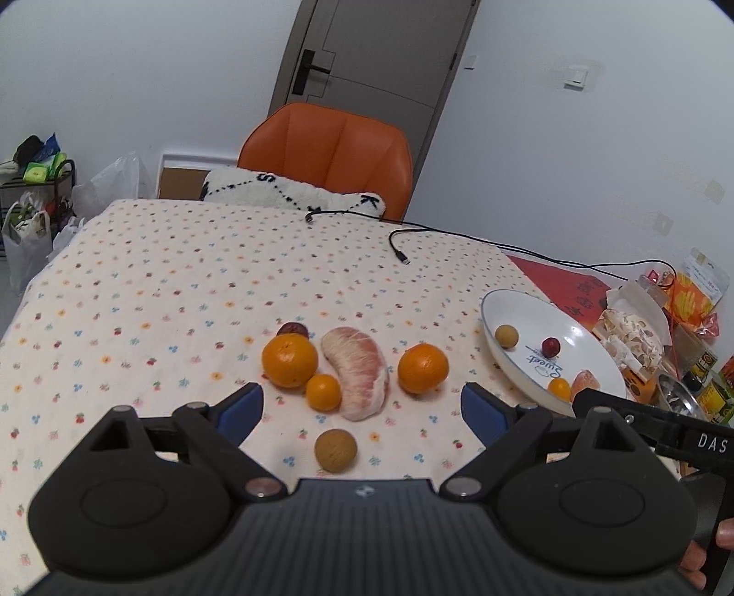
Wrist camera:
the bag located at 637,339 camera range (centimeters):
41.5
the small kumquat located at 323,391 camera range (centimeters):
22.2
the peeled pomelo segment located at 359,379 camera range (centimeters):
24.5
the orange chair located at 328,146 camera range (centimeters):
88.4
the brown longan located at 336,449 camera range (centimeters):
18.5
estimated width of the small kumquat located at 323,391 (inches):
1.0
